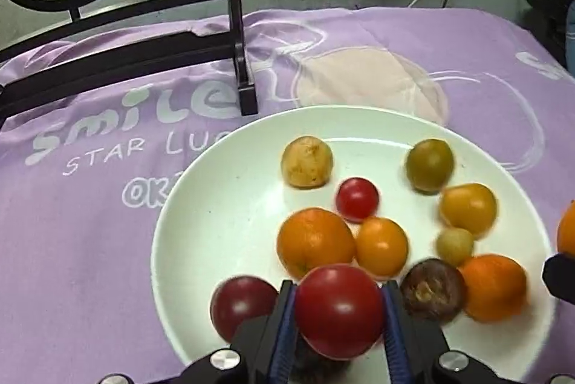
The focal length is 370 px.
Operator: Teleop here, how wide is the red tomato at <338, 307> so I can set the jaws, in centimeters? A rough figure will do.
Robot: roughly 3 centimeters
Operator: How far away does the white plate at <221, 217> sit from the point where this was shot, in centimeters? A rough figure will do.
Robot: It's roughly 25 centimeters from the lens.
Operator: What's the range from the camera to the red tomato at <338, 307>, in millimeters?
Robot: It's 102 millimeters away.
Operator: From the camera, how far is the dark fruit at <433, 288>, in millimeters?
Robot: 194 millimeters or so.
